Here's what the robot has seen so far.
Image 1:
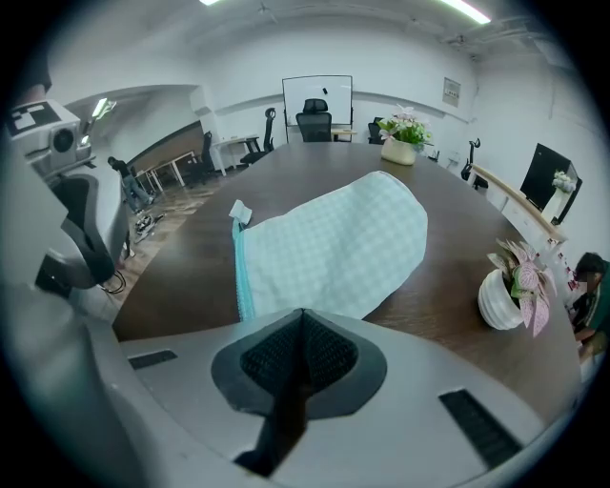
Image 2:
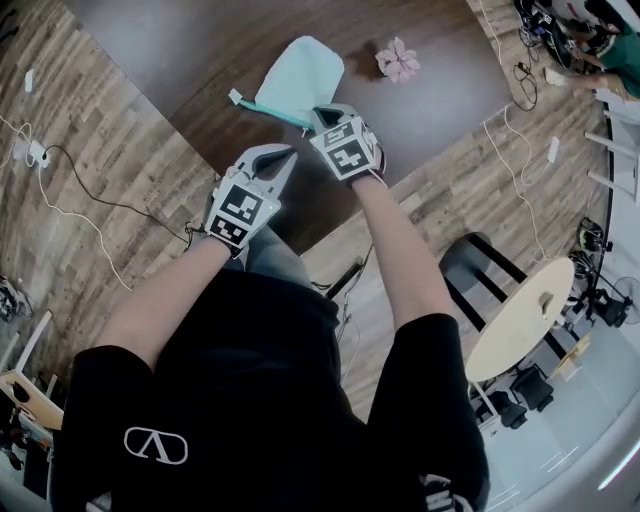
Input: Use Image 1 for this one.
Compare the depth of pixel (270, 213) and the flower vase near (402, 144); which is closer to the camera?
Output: pixel (270, 213)
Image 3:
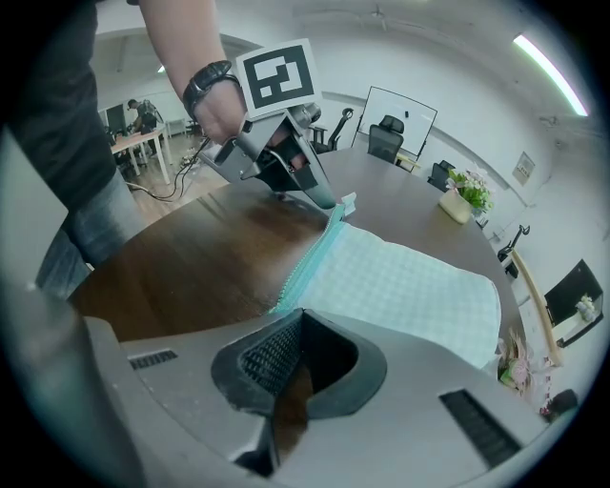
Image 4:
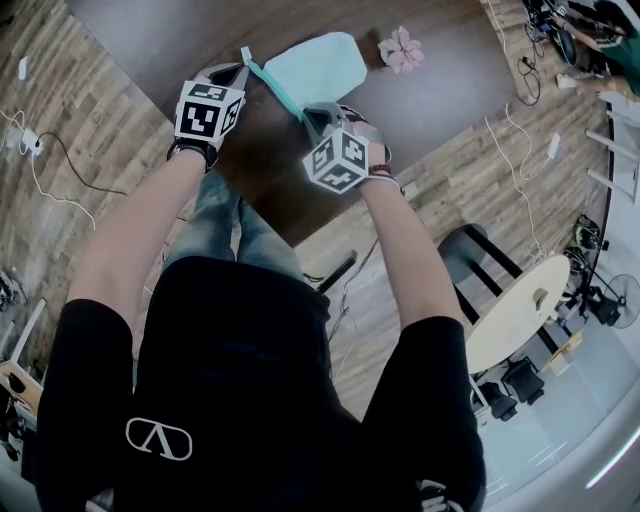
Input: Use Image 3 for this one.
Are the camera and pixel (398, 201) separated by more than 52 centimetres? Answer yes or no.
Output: no
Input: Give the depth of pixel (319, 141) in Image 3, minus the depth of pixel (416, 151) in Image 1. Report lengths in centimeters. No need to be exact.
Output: 225 centimetres
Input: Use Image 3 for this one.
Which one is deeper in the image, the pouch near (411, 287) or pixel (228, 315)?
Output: the pouch near (411, 287)
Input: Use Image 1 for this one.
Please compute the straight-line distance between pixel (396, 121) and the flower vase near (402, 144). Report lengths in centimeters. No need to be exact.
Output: 8 centimetres
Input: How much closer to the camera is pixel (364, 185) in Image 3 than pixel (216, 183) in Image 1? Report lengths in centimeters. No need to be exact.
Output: 245 centimetres
